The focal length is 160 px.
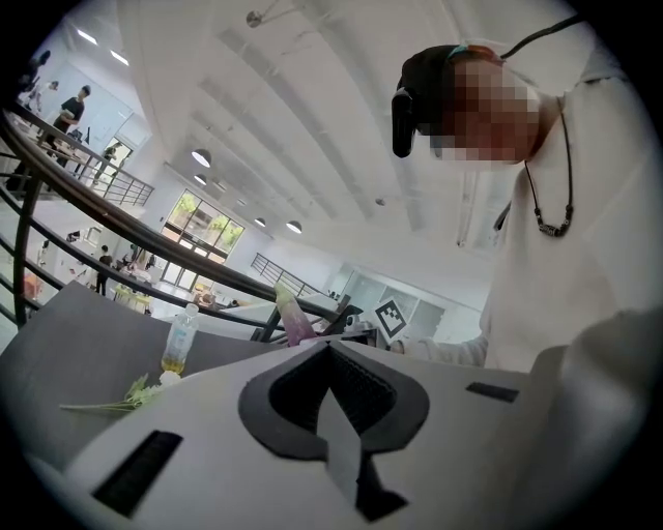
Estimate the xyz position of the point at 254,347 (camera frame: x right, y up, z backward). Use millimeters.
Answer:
(-357, -403, -661)

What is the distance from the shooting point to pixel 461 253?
2889 mm

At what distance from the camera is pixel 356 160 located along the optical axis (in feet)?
9.68

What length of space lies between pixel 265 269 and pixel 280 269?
3.080ft

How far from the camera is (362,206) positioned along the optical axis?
14.012ft

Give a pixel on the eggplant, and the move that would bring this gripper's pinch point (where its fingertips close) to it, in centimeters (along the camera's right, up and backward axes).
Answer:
(293, 316), offset (-6.1, -2.7, -12.1)

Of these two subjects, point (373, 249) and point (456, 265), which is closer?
point (456, 265)

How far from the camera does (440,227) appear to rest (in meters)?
3.10

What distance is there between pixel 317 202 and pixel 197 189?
5341 mm

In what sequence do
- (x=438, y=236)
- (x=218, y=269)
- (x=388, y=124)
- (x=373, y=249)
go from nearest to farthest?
(x=218, y=269), (x=388, y=124), (x=438, y=236), (x=373, y=249)

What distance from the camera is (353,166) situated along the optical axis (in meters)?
3.13

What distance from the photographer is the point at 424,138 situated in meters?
1.71

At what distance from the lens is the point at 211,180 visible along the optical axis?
4852mm

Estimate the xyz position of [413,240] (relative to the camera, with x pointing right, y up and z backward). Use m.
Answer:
(2.232, 0.612, -3.761)

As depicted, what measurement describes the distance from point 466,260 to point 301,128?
448.1 centimetres

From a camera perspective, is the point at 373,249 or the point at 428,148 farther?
the point at 373,249

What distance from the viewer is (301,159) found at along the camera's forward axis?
11.795 feet

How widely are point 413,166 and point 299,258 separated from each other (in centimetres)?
488.0
